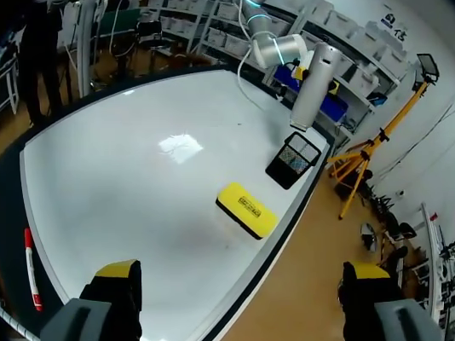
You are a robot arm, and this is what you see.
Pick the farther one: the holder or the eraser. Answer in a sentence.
My answer is the holder.
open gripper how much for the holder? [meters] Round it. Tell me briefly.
roughly 0.07 meters
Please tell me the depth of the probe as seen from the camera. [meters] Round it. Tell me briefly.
0.27 meters or so.
